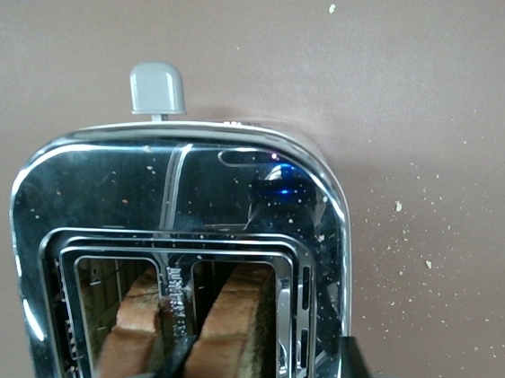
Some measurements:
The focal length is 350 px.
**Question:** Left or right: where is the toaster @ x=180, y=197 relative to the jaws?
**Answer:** Left, I think.

